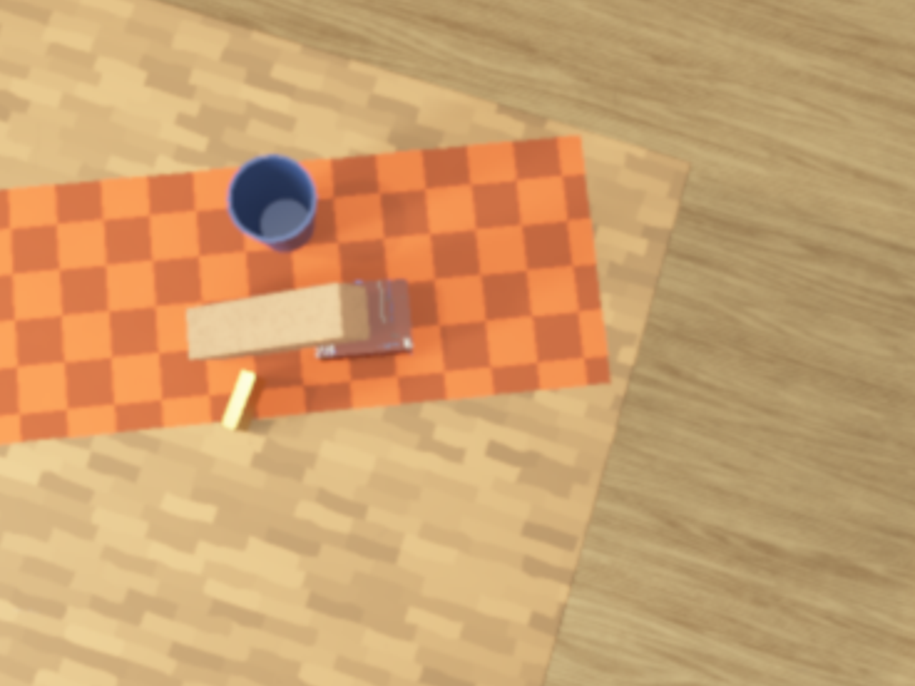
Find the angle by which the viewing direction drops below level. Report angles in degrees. 84°
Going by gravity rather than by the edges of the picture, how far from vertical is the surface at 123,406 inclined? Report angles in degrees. 90°
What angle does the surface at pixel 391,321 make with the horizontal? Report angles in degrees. 0°
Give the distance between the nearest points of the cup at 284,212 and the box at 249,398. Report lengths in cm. 10 centimetres
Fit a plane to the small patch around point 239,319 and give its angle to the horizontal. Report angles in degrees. 28°
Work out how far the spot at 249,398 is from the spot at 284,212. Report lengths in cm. 17 centimetres
